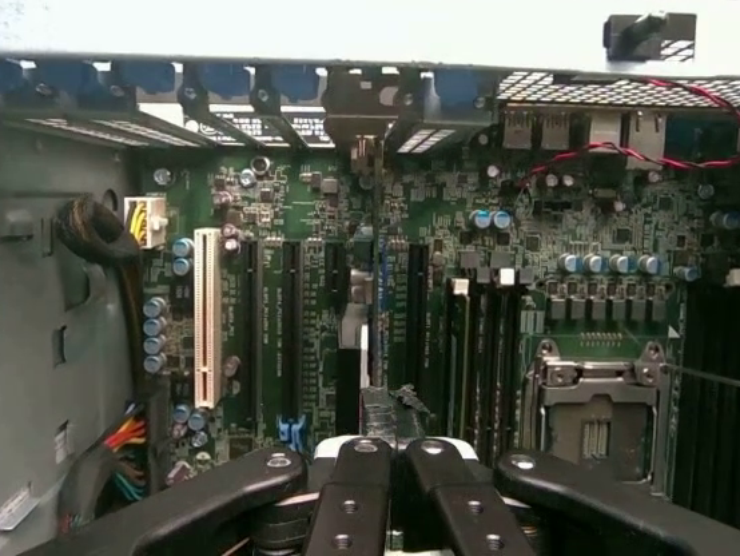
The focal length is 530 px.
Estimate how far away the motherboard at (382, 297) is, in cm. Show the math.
Real size ≈ 27.4 cm
Edges: (145, 291), (685, 305)
Size in the image = √((685 − 145)² + (305 − 291)²) = 540 px
Depth = focal length × real size / size in the image = 530 × 27.4 / 540 = 26.9 cm
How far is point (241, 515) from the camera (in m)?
0.09
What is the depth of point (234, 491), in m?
0.09
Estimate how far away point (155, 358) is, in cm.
25.5
